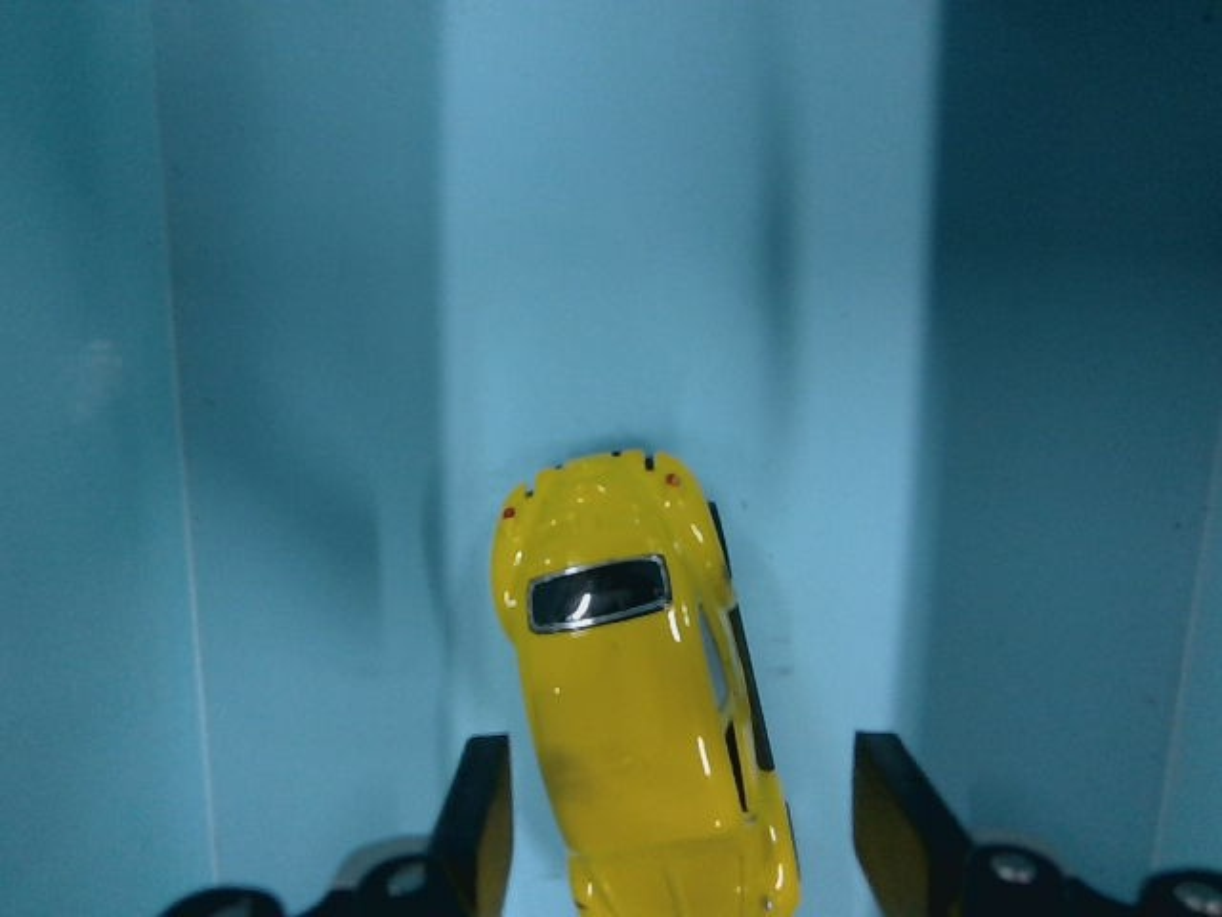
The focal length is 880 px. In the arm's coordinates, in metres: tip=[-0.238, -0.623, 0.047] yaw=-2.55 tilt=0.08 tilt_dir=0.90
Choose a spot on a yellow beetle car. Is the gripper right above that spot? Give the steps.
Yellow beetle car: pixel (613, 591)
Where the gripper would land: (682, 783)
Offset right in the picture ≈ -0.012 m
Offset up in the picture ≈ 0.034 m
Picture right, in the arm's axes = (cos(yaw), sin(yaw)) = (cos(-2.55), sin(-2.55)) = (-0.830, -0.558)
Picture up, in the arm's axes = (-sin(yaw), cos(yaw)) = (0.558, -0.830)
Move = offset right * picture right + offset up * picture up = -0.012 * (-0.830, -0.558) + 0.034 * (0.558, -0.830) = (0.029, -0.022) m
Target = tip + move = (-0.238, -0.623) + (0.029, -0.022) = (-0.209, -0.645) m
Length of the move = sqrt(0.029^2 + (-0.022)^2) = 0.036 m
Lined up (within 0.02 m)? 0.036 >= 0.02, so no
